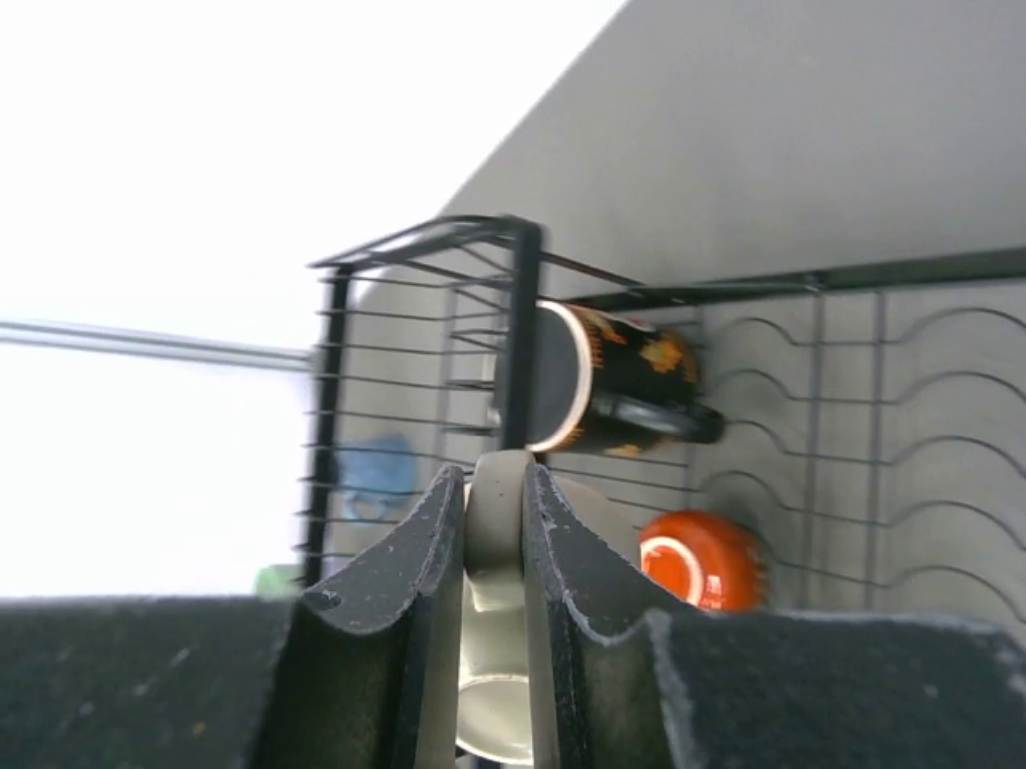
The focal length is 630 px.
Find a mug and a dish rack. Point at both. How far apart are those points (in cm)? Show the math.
Mug: at (614, 388), depth ~ 39.8 cm
Dish rack: at (868, 383), depth ~ 37.2 cm
Gap in the image plane ~ 14.7 cm
Depth gap = 39.8 - 37.2 = 2.6 cm
Straight-line distance = sqrt(gap in the image plane**2 + depth gap**2) = sqrt(14.7**2 + 2.6**2) = 14.9 cm
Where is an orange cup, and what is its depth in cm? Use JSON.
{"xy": [696, 553], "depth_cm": 38.3}
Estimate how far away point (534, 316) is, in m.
0.281
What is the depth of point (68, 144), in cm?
62.7
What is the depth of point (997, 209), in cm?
34.2
